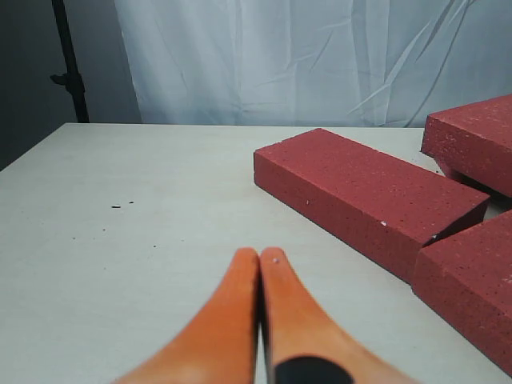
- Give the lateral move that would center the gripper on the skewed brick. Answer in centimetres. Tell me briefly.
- 15.9 cm to the right, roughly.
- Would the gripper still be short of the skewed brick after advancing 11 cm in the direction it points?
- Yes
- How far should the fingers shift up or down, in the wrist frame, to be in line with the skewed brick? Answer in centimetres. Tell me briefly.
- Go 11.4 cm down.
